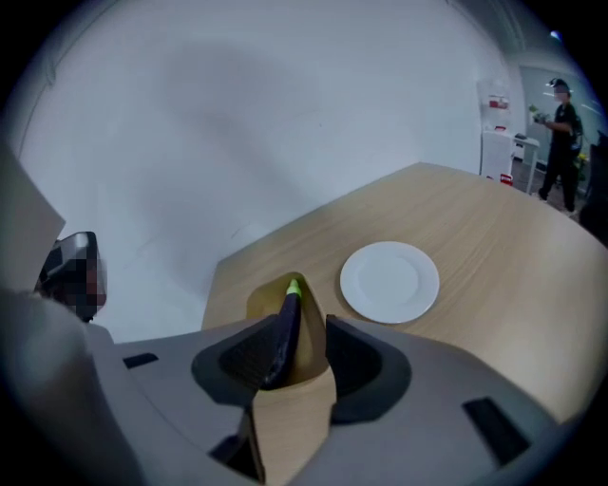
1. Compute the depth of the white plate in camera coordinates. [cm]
about 19.1 cm
